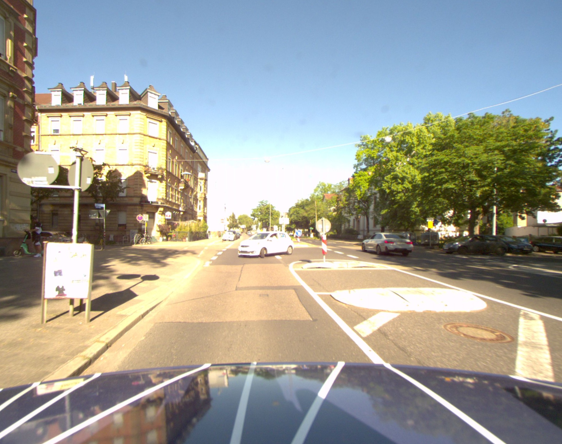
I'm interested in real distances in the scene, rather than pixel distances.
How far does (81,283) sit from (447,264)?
1542 centimetres

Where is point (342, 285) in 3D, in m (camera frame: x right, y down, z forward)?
(1.83, 1.96, 8.15)

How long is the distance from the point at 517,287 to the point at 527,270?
5944mm

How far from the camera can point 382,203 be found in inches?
1724

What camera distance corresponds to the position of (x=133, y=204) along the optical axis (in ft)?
91.8

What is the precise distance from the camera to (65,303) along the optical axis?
3620 mm

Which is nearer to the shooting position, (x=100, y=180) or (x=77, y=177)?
(x=77, y=177)

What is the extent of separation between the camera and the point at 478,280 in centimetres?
955

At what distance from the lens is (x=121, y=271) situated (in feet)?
29.0

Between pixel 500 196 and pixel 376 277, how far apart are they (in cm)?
2021

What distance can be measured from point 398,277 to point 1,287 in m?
11.6

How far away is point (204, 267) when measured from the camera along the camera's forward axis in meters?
11.7

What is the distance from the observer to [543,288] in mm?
8566

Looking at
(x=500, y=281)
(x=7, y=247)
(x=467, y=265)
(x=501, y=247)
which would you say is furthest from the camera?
(x=501, y=247)

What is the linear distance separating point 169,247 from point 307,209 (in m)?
50.8

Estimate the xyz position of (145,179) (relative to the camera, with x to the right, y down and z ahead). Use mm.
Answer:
(-15969, -4952, 28889)

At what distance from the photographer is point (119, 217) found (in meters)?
28.5

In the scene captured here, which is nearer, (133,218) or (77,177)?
(77,177)

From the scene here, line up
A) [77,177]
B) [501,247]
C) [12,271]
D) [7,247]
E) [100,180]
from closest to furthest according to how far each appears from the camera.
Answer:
[77,177] → [12,271] → [7,247] → [501,247] → [100,180]

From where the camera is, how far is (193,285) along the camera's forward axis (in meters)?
7.91

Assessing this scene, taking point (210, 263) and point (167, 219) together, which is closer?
point (210, 263)

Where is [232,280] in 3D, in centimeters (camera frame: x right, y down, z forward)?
(-170, 201, 862)

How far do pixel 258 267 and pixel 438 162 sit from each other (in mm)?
17442
